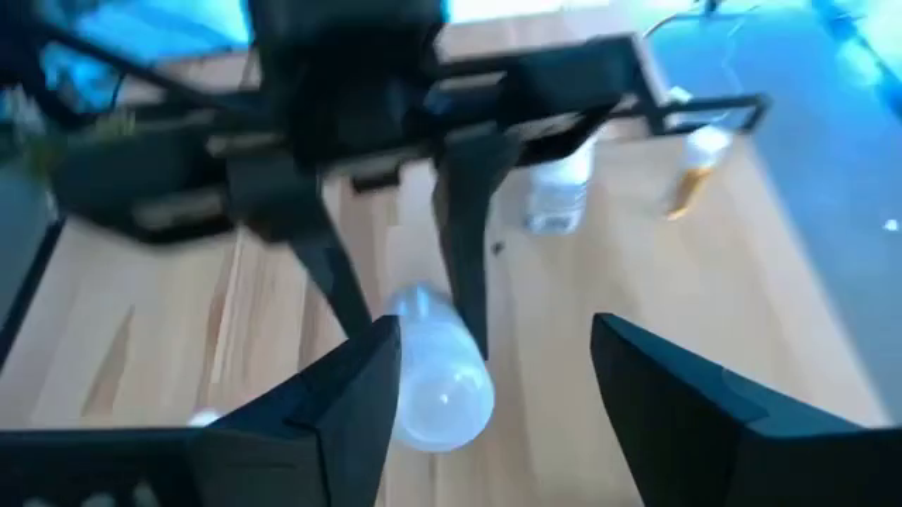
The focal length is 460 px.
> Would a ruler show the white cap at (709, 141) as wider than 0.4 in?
yes
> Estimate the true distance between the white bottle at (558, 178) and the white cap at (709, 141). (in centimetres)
8.7
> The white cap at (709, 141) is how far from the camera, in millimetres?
259
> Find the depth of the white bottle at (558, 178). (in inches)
10.6
